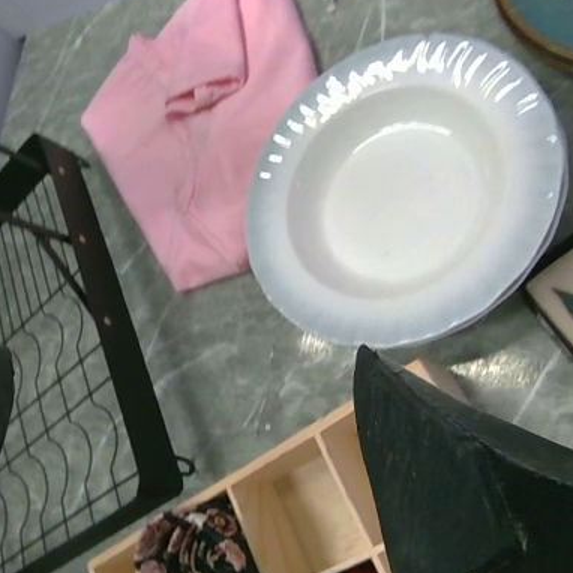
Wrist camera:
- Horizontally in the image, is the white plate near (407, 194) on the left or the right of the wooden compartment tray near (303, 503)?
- right
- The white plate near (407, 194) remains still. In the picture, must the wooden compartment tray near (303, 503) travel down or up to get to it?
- up
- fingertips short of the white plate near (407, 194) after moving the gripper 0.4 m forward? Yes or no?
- no
